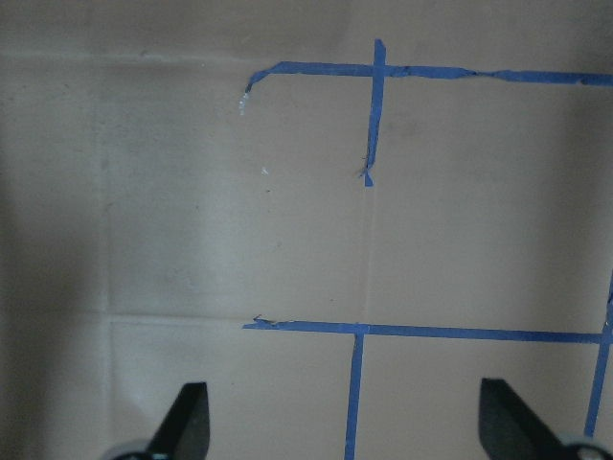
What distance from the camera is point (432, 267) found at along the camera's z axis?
423mm

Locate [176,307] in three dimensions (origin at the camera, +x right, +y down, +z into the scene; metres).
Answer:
(-0.128, 0.075, 0.434)

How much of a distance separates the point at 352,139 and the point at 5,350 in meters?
0.40

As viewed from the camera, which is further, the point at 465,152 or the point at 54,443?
the point at 54,443

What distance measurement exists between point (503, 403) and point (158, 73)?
37.7cm

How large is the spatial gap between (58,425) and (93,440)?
0.127 ft

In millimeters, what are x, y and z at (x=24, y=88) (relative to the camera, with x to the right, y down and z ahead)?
(-255, -127, 398)

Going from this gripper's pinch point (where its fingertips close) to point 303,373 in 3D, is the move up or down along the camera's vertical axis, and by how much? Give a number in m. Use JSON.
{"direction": "down", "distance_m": 0.085}

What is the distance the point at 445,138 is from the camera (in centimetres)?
40.1

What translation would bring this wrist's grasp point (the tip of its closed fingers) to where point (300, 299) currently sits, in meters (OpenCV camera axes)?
(-0.020, 0.009, 0.270)

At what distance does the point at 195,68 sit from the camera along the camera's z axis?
1.289 feet

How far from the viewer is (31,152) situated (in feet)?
1.34

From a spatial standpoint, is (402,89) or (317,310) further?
(317,310)

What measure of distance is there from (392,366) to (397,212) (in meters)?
0.15

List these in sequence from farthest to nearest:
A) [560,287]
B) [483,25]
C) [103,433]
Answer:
1. [103,433]
2. [560,287]
3. [483,25]

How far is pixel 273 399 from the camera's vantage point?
0.45 meters

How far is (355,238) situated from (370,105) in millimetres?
121

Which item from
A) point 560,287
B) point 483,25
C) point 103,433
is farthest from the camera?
point 103,433

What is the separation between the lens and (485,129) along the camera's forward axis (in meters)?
0.40

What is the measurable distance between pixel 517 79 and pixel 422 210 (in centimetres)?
14.0

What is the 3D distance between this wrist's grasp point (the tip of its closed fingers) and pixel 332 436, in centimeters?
33.4

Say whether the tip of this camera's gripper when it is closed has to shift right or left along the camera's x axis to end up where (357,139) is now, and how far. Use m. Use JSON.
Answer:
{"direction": "right", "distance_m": 0.033}

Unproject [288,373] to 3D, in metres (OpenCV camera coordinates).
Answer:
(-0.020, 0.143, 0.444)

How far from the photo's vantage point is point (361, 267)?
424 millimetres

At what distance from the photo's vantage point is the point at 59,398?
1.486 ft

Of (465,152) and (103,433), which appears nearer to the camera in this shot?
(465,152)

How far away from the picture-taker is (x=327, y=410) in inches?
17.76
